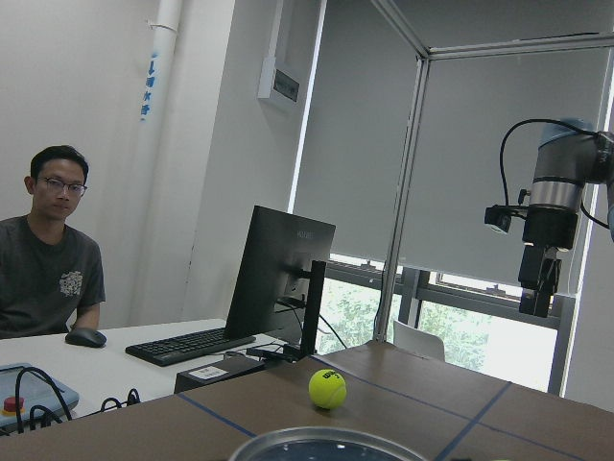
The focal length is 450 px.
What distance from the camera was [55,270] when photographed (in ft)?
5.181

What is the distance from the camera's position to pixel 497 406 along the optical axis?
96.4 cm

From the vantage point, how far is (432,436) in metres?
0.757

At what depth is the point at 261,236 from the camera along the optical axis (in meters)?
1.050

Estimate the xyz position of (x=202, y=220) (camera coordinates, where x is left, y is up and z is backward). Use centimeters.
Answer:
(56.0, 6.5, -239.8)

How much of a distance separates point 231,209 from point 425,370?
1.677 m

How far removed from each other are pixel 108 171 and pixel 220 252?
2.518ft

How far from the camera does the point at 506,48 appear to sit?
1253 mm

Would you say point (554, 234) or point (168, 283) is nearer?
point (554, 234)

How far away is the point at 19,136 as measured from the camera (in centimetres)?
210.9

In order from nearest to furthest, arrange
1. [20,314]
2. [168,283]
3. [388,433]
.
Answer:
[388,433] < [20,314] < [168,283]

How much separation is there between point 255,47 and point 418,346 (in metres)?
1.871

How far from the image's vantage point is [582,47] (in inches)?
45.35

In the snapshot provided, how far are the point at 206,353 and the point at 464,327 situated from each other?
1.872m

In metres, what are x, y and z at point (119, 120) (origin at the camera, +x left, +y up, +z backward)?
(1.060, 0.633, -2.516)

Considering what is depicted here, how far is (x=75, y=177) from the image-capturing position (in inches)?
63.21

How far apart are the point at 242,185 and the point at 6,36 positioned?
1.320 m

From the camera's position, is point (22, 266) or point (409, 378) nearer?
point (409, 378)

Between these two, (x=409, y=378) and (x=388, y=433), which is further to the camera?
(x=409, y=378)

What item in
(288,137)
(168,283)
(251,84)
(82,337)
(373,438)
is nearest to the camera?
(373,438)

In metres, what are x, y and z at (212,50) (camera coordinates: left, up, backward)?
(0.512, 0.988, -2.416)

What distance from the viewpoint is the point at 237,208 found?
2616mm

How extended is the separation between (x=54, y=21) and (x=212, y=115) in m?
0.868
